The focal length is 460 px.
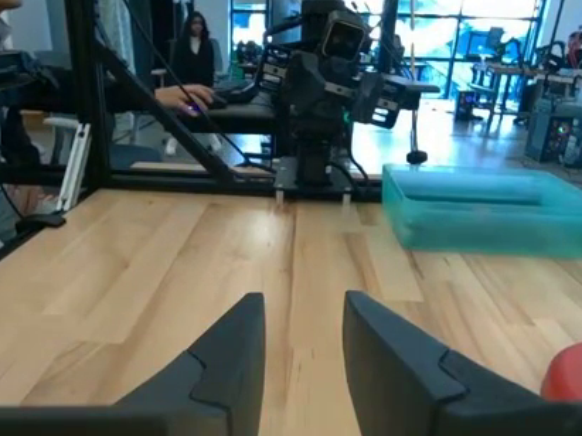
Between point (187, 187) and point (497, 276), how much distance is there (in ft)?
1.570

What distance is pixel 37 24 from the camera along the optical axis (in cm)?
484.4

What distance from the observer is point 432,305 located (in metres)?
0.465

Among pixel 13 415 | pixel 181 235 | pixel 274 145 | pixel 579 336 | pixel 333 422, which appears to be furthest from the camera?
pixel 274 145

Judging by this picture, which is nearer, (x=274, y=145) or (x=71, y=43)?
(x=71, y=43)

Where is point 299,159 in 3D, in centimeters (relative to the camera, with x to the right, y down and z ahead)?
(1.2, -9.4, 74.7)

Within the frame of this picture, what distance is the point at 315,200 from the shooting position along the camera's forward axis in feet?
2.475

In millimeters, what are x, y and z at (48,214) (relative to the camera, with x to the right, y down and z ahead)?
(-349, -5, 640)

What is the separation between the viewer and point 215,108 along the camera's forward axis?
121.9 centimetres

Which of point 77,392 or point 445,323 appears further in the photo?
point 445,323

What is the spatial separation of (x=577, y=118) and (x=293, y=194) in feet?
16.176

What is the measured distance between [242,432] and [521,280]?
1.756 feet

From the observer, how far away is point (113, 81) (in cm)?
73.2

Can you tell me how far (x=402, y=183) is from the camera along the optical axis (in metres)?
0.739

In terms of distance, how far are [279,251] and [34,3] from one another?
18.213 ft

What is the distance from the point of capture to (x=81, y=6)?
0.662 metres

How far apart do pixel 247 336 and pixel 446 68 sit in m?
5.297

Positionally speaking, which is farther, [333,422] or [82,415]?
[333,422]

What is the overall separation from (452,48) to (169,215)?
4.820 metres

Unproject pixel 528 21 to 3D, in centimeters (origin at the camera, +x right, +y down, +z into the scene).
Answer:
(232.6, -192.0, 468.1)

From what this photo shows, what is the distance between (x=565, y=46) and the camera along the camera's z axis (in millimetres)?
4670

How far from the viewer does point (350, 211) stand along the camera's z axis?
0.712m

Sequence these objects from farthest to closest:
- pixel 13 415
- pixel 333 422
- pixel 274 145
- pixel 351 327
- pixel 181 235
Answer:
pixel 274 145 → pixel 181 235 → pixel 333 422 → pixel 351 327 → pixel 13 415
